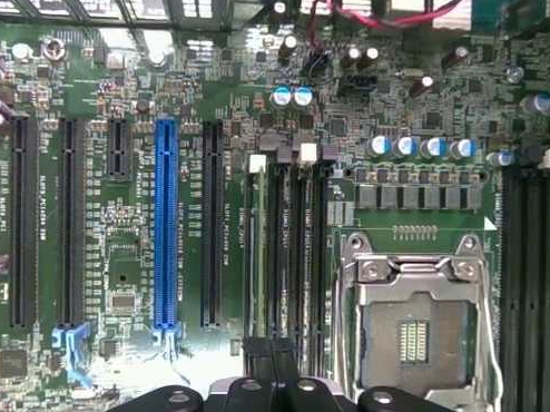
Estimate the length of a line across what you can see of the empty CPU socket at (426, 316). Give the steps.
Physical span ≈ 6.2 cm
Edge pixels: (353, 316), (483, 316)
Span in the image = 483 - 353 = 130 px
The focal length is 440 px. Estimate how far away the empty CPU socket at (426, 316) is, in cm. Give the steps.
Distance from the camera = focal length · physical span / span in the image = 440 · 6.2 / 130 = 21.0 cm
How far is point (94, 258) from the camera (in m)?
0.195
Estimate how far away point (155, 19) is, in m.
0.188
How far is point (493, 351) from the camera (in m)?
0.206
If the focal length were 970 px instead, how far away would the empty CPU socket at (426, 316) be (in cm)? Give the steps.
Distance from the camera = focal length · physical span / span in the image = 970 · 6.2 / 130 = 46.3 cm
